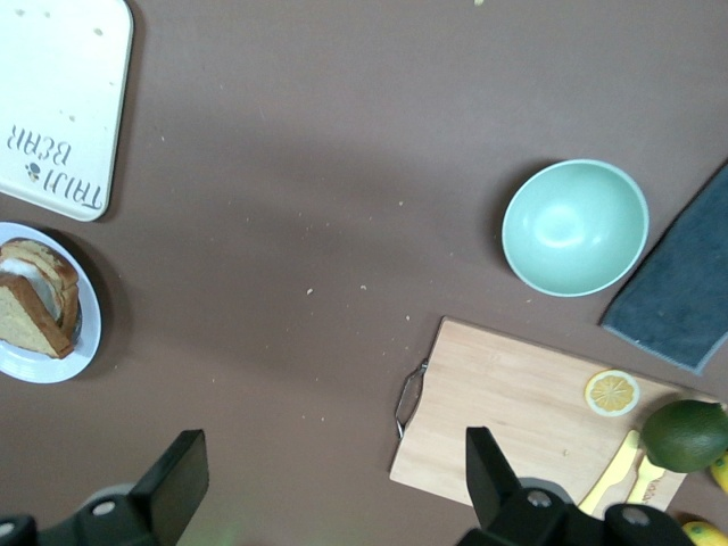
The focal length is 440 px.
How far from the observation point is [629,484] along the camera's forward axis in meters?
0.524

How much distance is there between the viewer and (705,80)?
415 millimetres

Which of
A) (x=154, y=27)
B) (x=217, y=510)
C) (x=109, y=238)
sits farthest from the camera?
(x=217, y=510)

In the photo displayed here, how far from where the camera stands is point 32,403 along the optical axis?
2.142 ft

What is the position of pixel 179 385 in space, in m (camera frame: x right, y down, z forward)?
(-0.257, 0.151, 0.601)

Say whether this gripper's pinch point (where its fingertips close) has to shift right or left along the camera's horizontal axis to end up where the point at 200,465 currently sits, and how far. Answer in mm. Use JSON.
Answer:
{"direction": "left", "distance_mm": 44}

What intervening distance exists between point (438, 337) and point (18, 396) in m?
0.631

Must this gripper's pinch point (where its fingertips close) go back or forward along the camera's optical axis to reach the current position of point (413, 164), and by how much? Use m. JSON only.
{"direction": "forward", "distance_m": 0.312}

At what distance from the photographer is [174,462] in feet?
0.409

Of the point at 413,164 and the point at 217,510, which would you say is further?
the point at 217,510

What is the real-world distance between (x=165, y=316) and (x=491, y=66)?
0.490 m

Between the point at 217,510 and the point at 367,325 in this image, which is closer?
the point at 367,325

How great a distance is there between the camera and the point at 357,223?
0.503 m

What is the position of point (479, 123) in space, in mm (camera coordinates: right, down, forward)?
(117, -157, 455)

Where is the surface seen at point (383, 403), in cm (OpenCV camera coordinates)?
(2.2, 16.3, 56.0)

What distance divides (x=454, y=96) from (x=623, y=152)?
7.12 inches

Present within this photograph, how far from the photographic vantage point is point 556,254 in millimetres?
464

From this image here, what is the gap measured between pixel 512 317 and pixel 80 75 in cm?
57.2

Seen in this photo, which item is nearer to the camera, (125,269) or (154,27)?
(154,27)

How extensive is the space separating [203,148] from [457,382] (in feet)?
1.330

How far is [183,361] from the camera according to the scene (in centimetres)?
58.9

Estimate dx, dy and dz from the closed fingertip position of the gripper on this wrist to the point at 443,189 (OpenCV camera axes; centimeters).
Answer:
(9.4, -15.3, 31.5)

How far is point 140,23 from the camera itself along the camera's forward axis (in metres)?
0.480

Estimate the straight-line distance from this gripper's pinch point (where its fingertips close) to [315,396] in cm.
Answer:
42.4

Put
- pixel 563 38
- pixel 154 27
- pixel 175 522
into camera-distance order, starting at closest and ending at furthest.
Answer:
pixel 175 522
pixel 563 38
pixel 154 27

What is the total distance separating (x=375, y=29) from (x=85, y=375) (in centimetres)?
59.7

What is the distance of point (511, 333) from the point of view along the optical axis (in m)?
0.512
